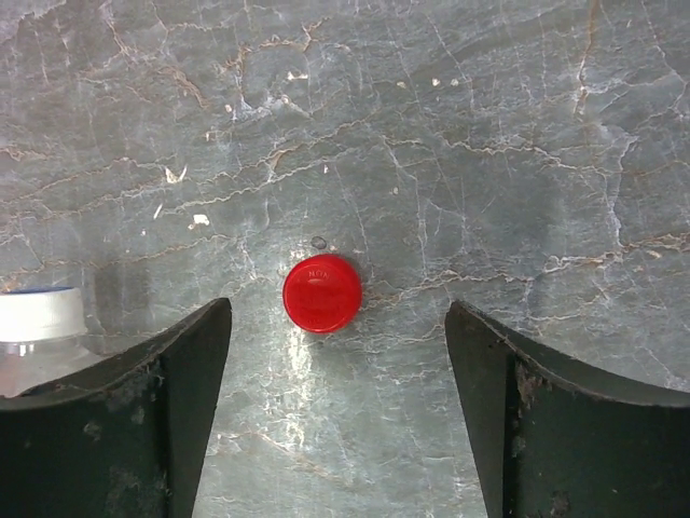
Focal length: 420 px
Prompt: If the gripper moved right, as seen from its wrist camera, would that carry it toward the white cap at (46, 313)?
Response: No.

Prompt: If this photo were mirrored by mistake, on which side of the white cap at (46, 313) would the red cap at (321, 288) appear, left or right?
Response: Left.

